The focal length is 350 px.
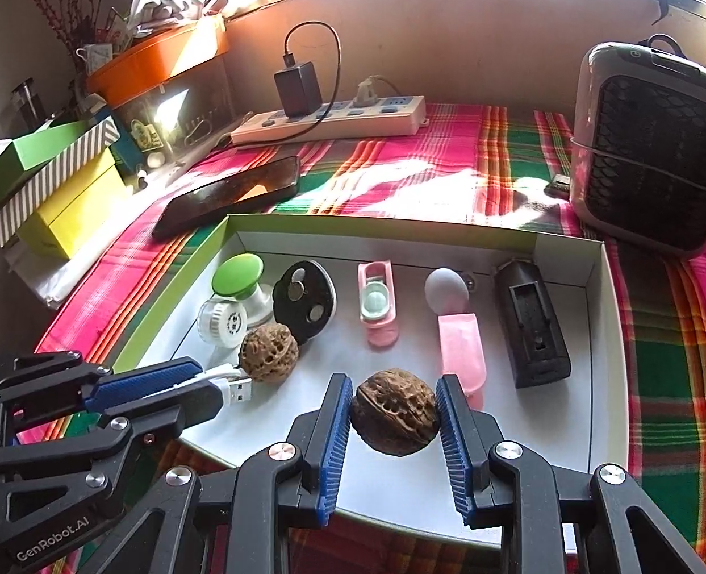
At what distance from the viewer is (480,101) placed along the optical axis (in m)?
0.420

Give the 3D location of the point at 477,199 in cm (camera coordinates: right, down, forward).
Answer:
(9.3, -6.7, 24.6)

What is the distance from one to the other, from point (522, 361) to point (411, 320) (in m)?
0.066

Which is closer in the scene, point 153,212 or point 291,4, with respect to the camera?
point 153,212

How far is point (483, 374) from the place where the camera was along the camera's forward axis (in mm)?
126

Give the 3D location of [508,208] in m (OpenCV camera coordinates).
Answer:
(0.112, -0.058, 0.232)

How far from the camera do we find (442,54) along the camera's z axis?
15.68 inches

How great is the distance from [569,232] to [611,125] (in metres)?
0.082

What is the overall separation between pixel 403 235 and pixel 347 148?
0.203m

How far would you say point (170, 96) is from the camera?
44.1 cm

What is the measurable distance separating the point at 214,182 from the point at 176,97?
0.835ft

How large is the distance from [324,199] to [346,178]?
3.3 cm

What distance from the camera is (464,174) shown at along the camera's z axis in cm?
27.4

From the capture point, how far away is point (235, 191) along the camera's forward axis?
0.318m

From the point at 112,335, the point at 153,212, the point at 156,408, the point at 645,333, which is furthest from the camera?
the point at 153,212

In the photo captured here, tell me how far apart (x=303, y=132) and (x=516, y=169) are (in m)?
0.247

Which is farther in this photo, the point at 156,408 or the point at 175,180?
the point at 175,180

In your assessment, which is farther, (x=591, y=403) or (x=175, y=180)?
(x=175, y=180)

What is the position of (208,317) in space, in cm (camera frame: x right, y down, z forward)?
(-8.0, 1.6, 18.1)

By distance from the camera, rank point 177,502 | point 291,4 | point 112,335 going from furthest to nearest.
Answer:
point 291,4
point 112,335
point 177,502

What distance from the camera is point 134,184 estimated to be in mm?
474

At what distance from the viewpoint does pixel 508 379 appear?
14.6 centimetres

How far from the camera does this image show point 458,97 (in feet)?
1.414
